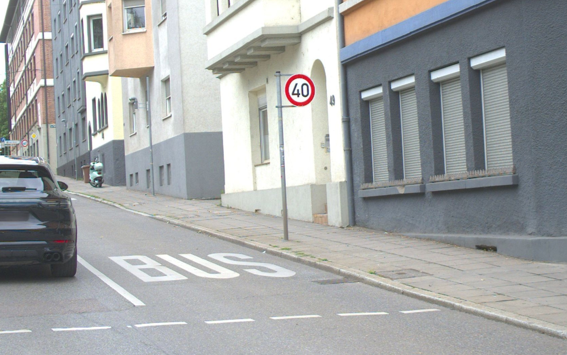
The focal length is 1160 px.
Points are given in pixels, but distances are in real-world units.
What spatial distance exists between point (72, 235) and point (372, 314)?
4.40 m

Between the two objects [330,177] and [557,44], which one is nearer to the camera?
[557,44]

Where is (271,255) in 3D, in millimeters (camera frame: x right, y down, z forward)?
(-198, 1305, 19560)

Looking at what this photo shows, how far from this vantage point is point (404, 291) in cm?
1394

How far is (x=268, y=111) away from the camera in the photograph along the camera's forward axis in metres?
29.2

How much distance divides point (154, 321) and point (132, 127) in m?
42.2

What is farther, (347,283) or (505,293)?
(347,283)

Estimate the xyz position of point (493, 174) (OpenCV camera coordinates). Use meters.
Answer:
(3.06, -0.04, 16.85)

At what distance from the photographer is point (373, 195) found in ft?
70.4

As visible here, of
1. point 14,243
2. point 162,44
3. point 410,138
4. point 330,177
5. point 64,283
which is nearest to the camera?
point 14,243

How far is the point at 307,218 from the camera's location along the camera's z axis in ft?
82.0

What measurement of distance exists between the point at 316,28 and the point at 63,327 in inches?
547

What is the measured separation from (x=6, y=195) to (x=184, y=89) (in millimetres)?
23941

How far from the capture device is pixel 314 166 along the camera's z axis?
24.9 meters

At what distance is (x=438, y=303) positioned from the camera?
12880 mm

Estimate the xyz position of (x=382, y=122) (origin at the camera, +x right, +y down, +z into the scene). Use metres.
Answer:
(1.85, -1.02, 21.67)

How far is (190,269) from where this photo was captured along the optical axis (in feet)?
56.1

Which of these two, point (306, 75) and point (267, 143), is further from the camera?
point (267, 143)

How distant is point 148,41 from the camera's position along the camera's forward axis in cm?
4151

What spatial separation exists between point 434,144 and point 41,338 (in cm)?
991

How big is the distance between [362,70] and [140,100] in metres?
26.6

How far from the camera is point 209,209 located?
31622mm

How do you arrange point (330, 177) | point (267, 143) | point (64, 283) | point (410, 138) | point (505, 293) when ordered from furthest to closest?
point (267, 143)
point (330, 177)
point (410, 138)
point (64, 283)
point (505, 293)
